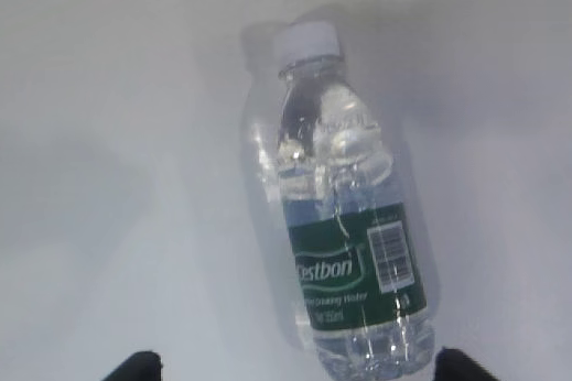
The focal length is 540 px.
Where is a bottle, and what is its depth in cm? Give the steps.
Location: (342, 189)
Opposite edges: (306, 23), (381, 380)
Size in pixels = sqrt((381 - 306)**2 + (380 - 23)**2) = 365 px
Real size ~ 18.0 cm
Depth = focal length * real size / size in pixels = 540 * 18.0 / 365 = 26.6 cm
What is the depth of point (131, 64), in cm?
30.6
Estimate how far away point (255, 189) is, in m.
0.310
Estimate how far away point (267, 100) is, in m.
0.307
